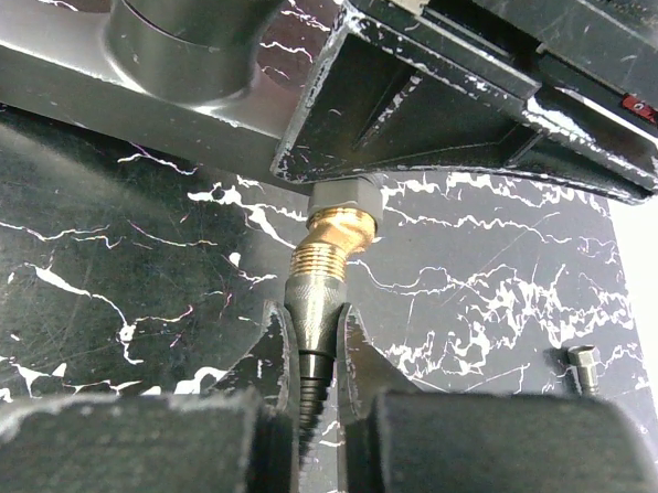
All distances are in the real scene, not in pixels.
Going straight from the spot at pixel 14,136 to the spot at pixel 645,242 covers 60.0cm.
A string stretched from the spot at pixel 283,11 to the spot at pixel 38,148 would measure 16.6cm.
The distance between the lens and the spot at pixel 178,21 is 12.5cm.
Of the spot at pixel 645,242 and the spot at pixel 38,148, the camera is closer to the spot at pixel 38,148.
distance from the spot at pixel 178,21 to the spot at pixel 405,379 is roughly 11.6cm
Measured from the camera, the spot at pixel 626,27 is 9.1cm away.
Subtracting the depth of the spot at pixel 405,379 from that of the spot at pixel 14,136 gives 7.4cm.
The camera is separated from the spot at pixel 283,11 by 26.3cm.
